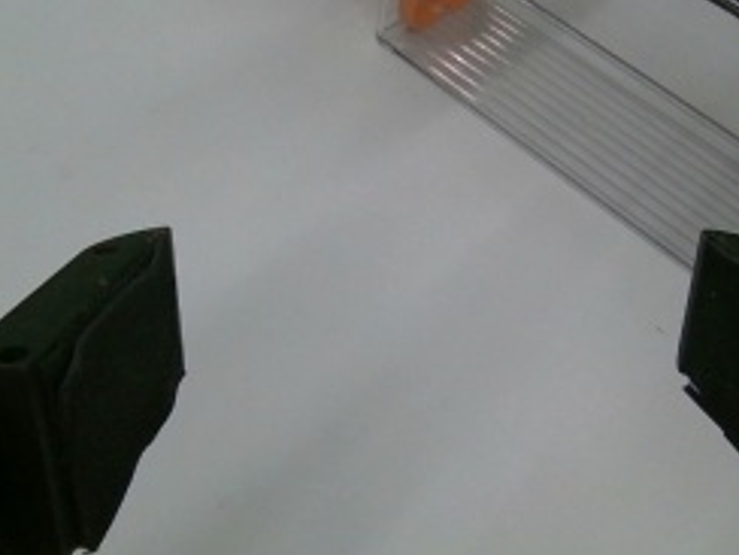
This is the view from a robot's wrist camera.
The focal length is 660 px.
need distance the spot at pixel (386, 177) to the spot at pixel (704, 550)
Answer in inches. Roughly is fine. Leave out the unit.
8
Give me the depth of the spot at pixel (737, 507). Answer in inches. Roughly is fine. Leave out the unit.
10
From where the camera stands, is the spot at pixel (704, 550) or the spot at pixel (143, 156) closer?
spot at pixel (704, 550)
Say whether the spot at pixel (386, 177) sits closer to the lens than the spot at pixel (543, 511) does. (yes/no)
No.
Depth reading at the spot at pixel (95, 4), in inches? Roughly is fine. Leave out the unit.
14
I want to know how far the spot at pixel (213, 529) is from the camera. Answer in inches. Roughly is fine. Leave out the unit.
9
